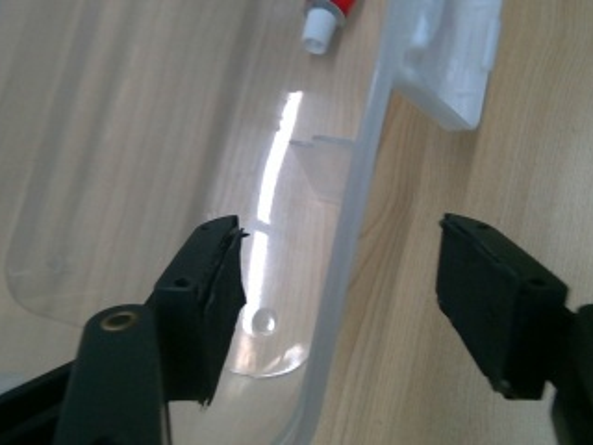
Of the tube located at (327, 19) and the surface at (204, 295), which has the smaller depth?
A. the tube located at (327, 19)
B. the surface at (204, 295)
B
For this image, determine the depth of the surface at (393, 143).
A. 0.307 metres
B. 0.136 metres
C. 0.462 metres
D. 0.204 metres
D
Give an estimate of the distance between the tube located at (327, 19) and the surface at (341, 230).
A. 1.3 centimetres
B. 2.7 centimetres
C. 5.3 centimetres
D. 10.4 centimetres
D
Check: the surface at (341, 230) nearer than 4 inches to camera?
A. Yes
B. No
B
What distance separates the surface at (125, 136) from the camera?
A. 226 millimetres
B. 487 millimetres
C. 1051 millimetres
A
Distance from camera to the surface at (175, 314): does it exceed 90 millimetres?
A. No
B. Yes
A
